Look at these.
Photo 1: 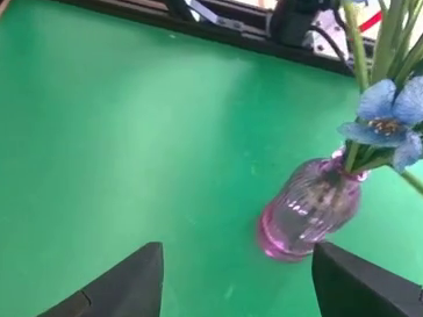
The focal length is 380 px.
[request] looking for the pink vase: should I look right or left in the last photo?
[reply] right
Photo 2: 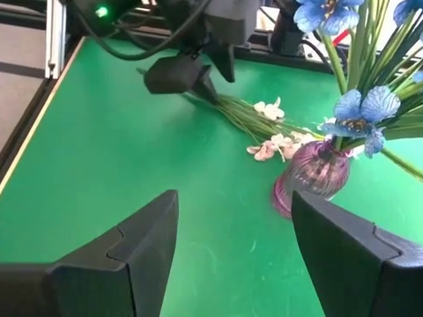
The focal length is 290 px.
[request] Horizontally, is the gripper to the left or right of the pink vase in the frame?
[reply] left
